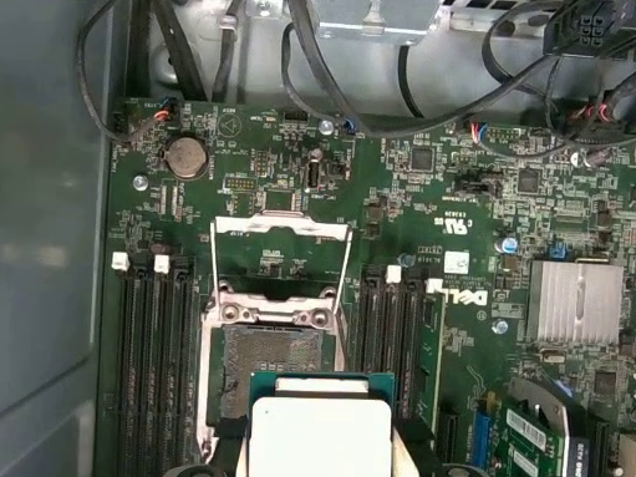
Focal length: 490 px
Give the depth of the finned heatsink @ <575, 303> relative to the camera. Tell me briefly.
262mm from the camera.
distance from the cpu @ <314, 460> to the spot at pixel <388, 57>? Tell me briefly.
It's about 217mm.
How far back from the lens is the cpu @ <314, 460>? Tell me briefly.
It's about 143mm away.
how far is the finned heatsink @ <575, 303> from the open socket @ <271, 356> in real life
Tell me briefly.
Straight line: 162mm.
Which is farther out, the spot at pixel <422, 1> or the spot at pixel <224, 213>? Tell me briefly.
I think the spot at pixel <224, 213>.
